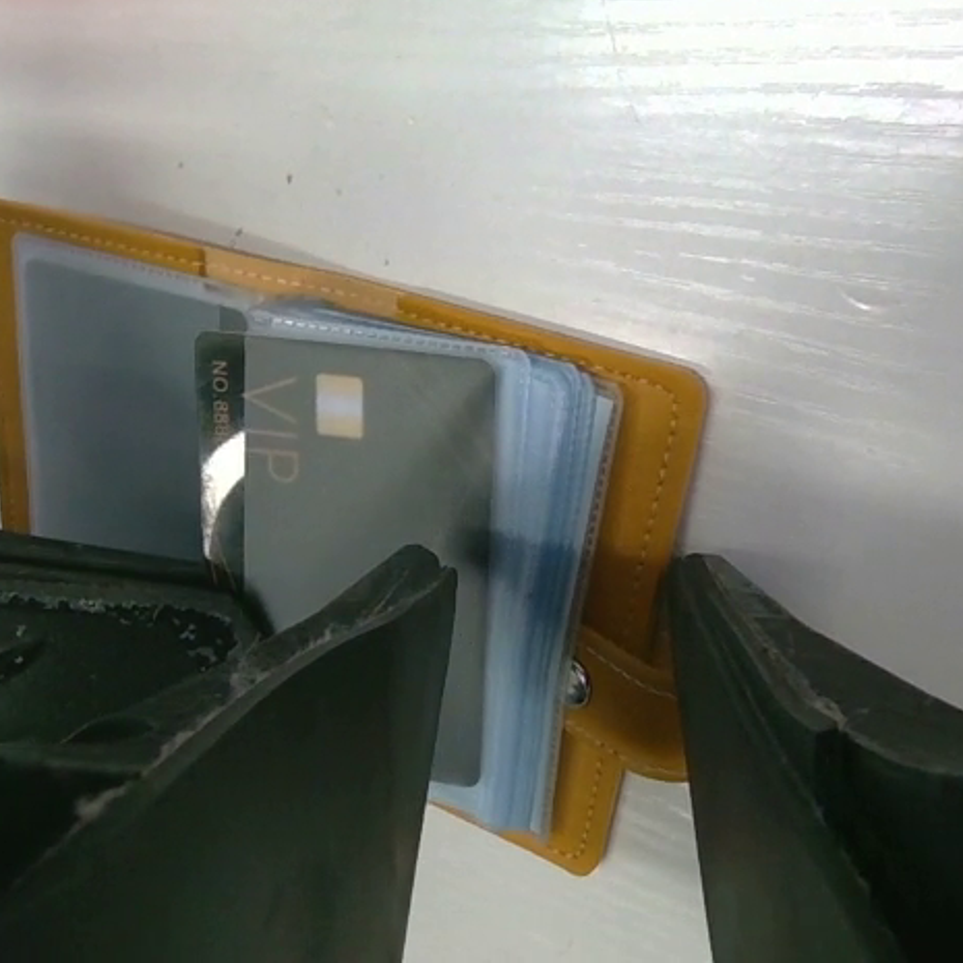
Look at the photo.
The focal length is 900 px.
### in the frame, does the dark grey credit card at (353, 477) sit left or right of the card holder at (622, 725)?
Left

### To put the dark grey credit card at (353, 477) at the card holder at (622, 725), which way in the frame must it move? Answer with up or down.
Down

### Would a 3 centimetres advance of the gripper push its fingertips past the spot where they're even with the dark grey credit card at (353, 477)?
Yep

